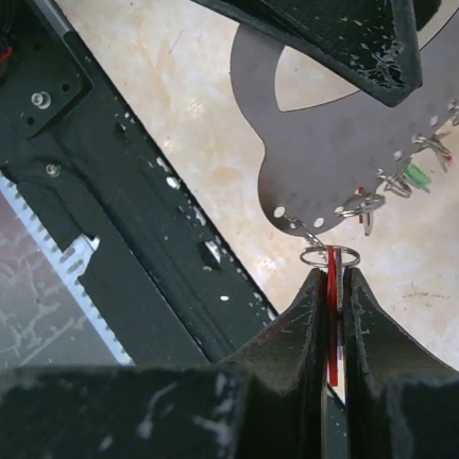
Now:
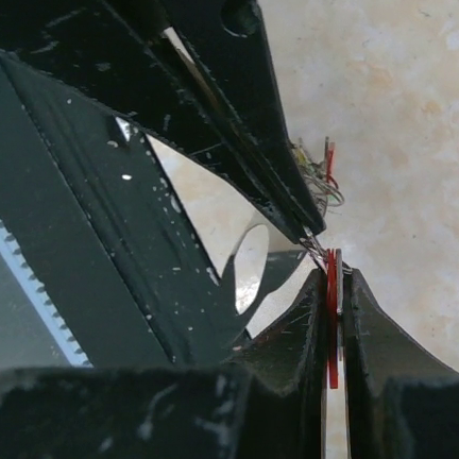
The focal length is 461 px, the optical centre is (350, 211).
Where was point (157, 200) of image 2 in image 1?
[255, 315]
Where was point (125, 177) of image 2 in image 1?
[224, 299]
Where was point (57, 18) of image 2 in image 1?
moved
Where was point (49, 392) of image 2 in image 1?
on the gripper
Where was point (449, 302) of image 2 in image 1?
out of view
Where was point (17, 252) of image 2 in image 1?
hidden
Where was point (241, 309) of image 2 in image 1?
hidden
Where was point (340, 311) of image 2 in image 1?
on the gripper
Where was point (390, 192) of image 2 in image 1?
out of view
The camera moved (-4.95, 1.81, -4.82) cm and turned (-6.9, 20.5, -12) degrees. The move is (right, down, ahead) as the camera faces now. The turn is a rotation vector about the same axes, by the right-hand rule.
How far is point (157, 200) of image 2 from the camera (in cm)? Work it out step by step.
Same point in image 1: (255, 315)
Lens distortion: small
With the camera's turn undone = (255, 315) rotated by (6.9, -20.5, 12) degrees = (47, 226)
Shift in x = 47 - 157 = -110 px
Pixels from centre = 47 - 350 = -303 px
Depth = (focal length × move right - pixels from centre × move ahead) / shift = (461 × (-4.95) - (-303) × (-4.82)) / (-110) = (-2281.95 - 1460.46) / (-110) = -3742.41 / (-110) = 34.0 cm
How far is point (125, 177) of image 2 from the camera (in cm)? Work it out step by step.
Same point in image 1: (224, 299)
Lens distortion: small
With the camera's turn undone = (224, 299) rotated by (6.9, -20.5, 12) degrees = (9, 201)
Shift in x = 9 - 125 = -116 px
Pixels from centre = 9 - 350 = -341 px
Depth = (focal length × move right - pixels from centre × move ahead) / shift = (461 × (-4.95) - (-341) × (-4.82)) / (-116) = (-2281.95 - 1643.62) / (-116) = -3925.57 / (-116) = 33.8 cm
